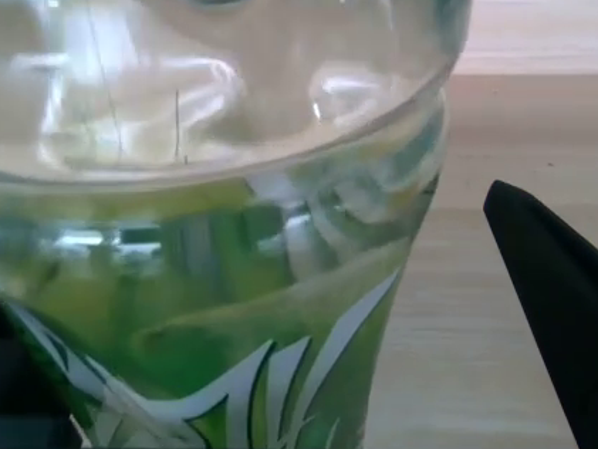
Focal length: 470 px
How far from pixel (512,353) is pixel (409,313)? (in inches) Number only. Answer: 1.7
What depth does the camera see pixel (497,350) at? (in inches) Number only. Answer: 7.5
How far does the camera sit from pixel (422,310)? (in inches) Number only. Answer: 8.2
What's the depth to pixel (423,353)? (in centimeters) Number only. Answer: 19.0
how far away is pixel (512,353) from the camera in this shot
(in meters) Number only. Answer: 0.190
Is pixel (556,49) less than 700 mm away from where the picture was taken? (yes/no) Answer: Yes
